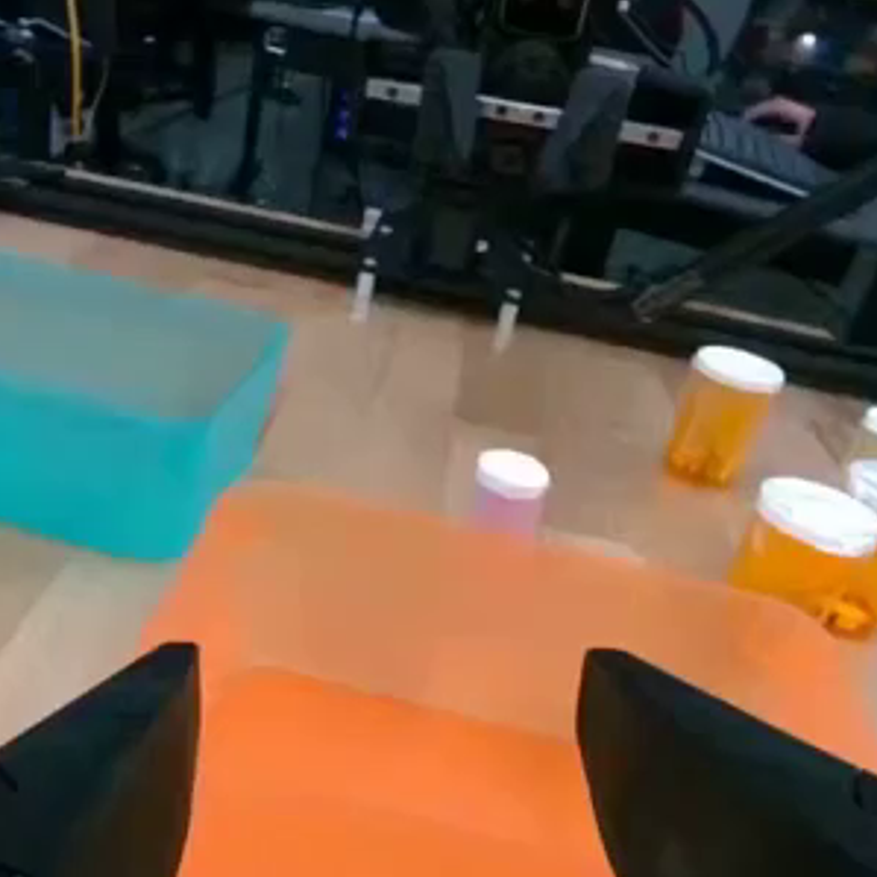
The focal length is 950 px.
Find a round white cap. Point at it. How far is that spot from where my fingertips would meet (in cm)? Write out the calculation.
Where the fingertips would meet: pixel (395, 698), depth ≈ 11.0 cm
Round white cap: pixel (740, 371), depth ≈ 49.4 cm
Ahead = object depth − fingertip depth = 49.4 − 11.0 = 38.4 cm
Right of the fingertips ≈ 21.6 cm
Down from the fingertips ≈ -10.3 cm
Straight-line distance = √(ahead² + right² + down²) = √(38.4² + 21.6² + (-10.3)²) = 45.2 cm
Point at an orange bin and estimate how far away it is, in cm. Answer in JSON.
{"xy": [394, 860], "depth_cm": 21.3}
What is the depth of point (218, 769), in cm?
28.8
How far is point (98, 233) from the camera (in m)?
0.744
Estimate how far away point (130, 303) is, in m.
0.443
